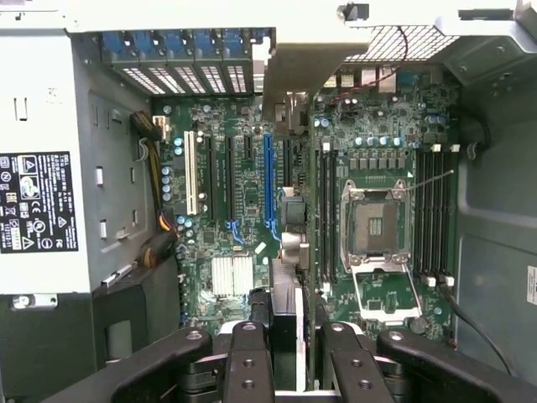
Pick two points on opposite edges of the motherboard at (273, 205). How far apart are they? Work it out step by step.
Actual size: about 31.5 cm
Edges: (164, 205), (454, 205)
Size in pixels = 454 - 164 = 290 px
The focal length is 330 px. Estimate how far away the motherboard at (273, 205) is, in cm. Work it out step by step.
Depth = focal length * actual size / size in pixels = 330 * 31.5 / 290 = 35.8 cm
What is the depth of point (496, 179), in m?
0.306
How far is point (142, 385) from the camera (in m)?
0.084
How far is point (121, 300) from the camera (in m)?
0.234
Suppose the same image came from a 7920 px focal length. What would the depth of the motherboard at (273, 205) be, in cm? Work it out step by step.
Depth = focal length * actual size / size in pixels = 7920 * 31.5 / 290 = 860.3 cm
